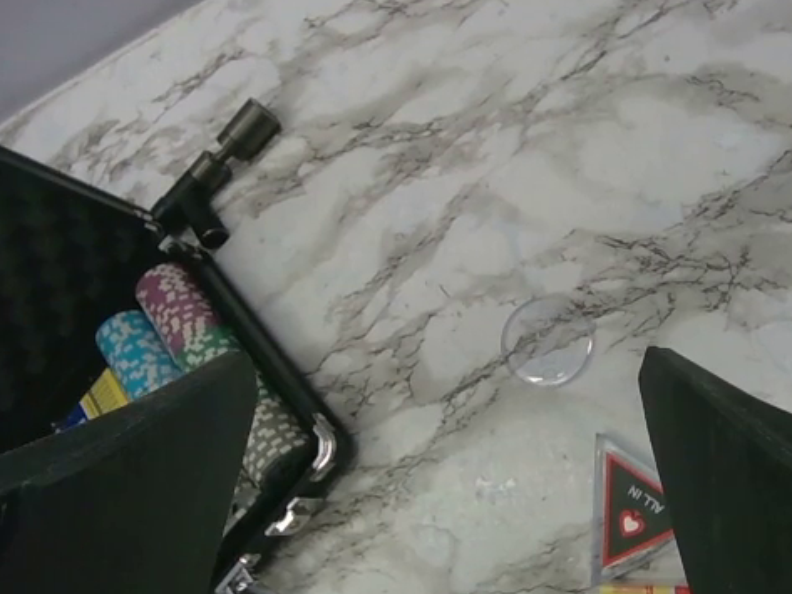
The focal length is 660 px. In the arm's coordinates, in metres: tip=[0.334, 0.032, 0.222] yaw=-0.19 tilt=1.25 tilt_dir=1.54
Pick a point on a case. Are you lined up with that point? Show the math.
Case: pixel (39, 253)
Spot straight below the gripper: (637, 442)
Offset right in the image ≈ -0.345 m
Offset up in the image ≈ 0.124 m
Image right, in the arm's axes = (cos(yaw), sin(yaw)) = (cos(-0.19), sin(-0.19)) = (0.982, -0.189)
Image up, in the arm's axes = (-sin(yaw), cos(yaw)) = (0.189, 0.982)
Move = offset right × image right + offset up × image up = -0.345 × (0.982, -0.189) + 0.124 × (0.189, 0.982) = (-0.315, 0.187) m
Target = tip + move = (0.334, 0.032) + (-0.315, 0.187) = (0.019, 0.219) m
Length of the move = √((-0.315)² + 0.187²) = 0.366 m
Lined up (within 0.02 m)? 0.366 ≥ 0.02, so no
